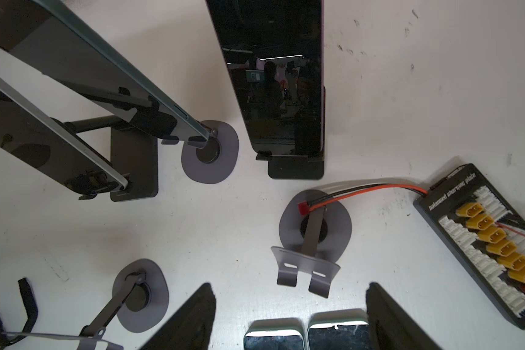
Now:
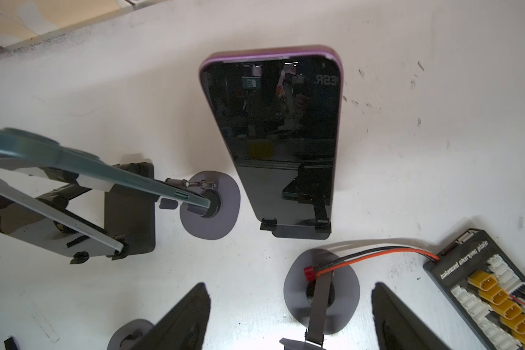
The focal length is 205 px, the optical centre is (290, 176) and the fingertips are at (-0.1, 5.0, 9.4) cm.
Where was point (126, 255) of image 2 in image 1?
[130, 194]
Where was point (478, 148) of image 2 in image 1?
[469, 90]
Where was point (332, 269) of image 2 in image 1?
[325, 204]
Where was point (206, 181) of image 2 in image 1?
[206, 126]
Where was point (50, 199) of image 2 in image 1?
[63, 122]
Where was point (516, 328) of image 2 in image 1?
[500, 252]
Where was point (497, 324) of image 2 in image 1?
[482, 252]
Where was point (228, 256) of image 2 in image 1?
[226, 198]
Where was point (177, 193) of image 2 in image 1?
[177, 109]
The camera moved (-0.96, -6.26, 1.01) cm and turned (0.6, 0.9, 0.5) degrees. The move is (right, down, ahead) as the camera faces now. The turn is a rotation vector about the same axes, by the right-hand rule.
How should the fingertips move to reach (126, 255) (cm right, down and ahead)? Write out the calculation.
In image 1: (130, 194)
Lens distortion: small
Corrected for the turn = (130, 194) rotated by (-0.6, -0.9, -0.5) degrees = (125, 198)
Shift in y = 198 - 255 = -57 px
Pixels from centre = 198 - 176 = 22 px
Depth = (focal length × move down - pixels from centre × move ahead) / shift = (205 × (-6.26) - 22 × 1.01) / (-57) = (-1283.3 - 22.22) / (-57) = -1305.52 / (-57) = 22.9 cm
Right of the camera ≈ -18.5 cm
Down from the camera ≈ 8.2 cm
From the fingertips = (right, down, depth) - fingertips = (-18.5, 8.2, 22.9) - (-0.1, 5.0, 9.4) = (-18.4, 3.2, 13.5) cm
Would the fingertips close on that exact spot? no
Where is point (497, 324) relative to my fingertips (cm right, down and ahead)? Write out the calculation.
In image 1: (482, 252)
Lens distortion: small
Corrected for the turn = (482, 252) rotated by (-0.6, -0.9, -0.5) degrees = (477, 252)
Shift in y = 252 - 324 = -72 px
Pixels from centre = 252 - 176 = 76 px
Depth = (focal length × move down - pixels from centre × move ahead) / shift = (205 × (-6.26) - 76 × 1.01) / (-72) = (-1283.3 - 76.76) / (-72) = -1360.06 / (-72) = 18.9 cm
Right of the camera ≈ 19.0 cm
Down from the camera ≈ 12.9 cm
From the fingertips = (right, down, depth) - fingertips = (19.0, 12.9, 18.9) - (-0.1, 5.0, 9.4) = (19.1, 7.9, 9.5) cm
Would the fingertips close on that exact spot? no
